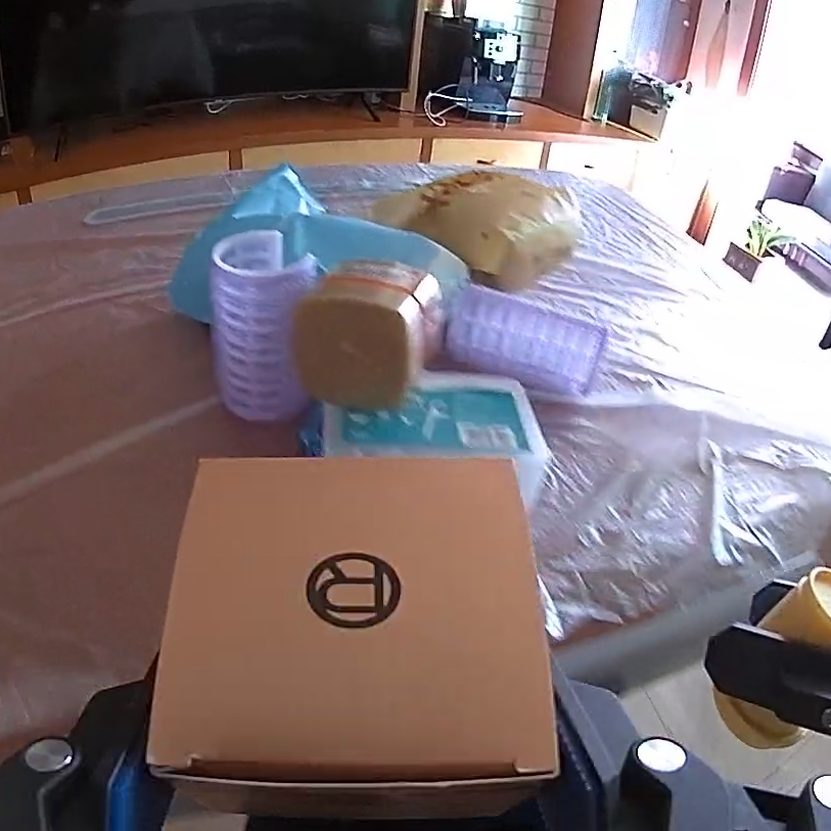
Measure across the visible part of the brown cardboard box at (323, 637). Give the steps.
Actual span ≈ 5.7 cm
Edge pixels: (164, 637), (544, 637)
Span in pixels = 544 − 164 = 380 px
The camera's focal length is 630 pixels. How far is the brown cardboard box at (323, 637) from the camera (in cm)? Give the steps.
Distance = focal length × actual span ÷ span in pixels = 630 × 5.7 ÷ 380 = 9.4 cm
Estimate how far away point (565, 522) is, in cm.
23.2
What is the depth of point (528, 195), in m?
0.296
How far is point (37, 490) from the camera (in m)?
0.225
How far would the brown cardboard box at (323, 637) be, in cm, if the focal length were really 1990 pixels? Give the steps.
Distance = focal length × actual span ÷ span in pixels = 1990 × 5.7 ÷ 380 = 29.9 cm
